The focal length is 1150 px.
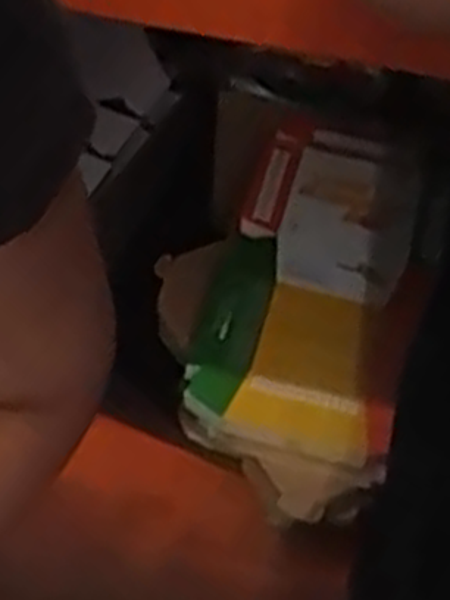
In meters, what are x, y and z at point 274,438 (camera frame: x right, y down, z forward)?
(0.035, 0.100, 0.842)

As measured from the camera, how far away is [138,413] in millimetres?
1038

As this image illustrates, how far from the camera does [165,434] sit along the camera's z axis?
102.3cm

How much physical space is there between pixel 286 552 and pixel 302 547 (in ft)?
0.047

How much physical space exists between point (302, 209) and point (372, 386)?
18.7 cm

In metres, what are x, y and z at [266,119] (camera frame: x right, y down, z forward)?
(0.037, -0.159, 1.011)

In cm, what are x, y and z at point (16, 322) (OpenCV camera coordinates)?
(-6.2, 0.7, 34.1)

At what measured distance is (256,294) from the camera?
0.896 meters

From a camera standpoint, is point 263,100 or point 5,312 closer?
point 5,312

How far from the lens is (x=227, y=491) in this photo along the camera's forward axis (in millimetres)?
982

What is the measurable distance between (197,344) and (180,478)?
172 millimetres

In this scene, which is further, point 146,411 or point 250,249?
point 146,411

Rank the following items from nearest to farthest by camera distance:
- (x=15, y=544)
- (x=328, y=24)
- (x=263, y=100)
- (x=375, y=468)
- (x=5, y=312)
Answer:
(x=5, y=312), (x=328, y=24), (x=375, y=468), (x=15, y=544), (x=263, y=100)

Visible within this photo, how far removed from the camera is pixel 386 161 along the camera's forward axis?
931mm

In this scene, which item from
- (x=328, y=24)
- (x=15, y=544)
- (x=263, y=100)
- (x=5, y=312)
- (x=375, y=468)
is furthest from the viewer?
(x=263, y=100)

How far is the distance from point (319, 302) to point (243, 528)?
211 millimetres

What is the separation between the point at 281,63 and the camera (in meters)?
1.058

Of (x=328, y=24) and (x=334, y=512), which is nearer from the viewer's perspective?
(x=328, y=24)

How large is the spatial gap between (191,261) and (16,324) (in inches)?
24.26

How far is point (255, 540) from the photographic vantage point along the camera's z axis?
3.133ft

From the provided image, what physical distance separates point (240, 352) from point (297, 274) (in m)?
0.085

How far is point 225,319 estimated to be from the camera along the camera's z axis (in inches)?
34.12

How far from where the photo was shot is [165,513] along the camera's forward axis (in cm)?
97.6
